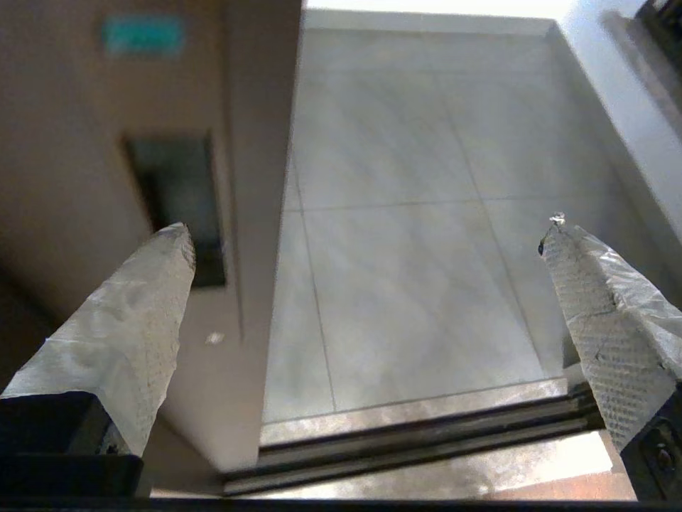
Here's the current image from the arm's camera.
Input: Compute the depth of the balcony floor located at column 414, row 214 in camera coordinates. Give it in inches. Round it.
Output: 56 inches
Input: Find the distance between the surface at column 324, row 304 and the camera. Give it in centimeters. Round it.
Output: 126 centimeters
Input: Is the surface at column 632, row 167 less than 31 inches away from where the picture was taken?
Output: no
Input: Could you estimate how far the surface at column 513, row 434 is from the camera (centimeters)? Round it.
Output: 112 centimeters
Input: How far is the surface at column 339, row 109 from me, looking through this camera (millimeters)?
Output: 1564 millimeters
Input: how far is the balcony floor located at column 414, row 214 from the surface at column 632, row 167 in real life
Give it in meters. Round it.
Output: 0.80 meters
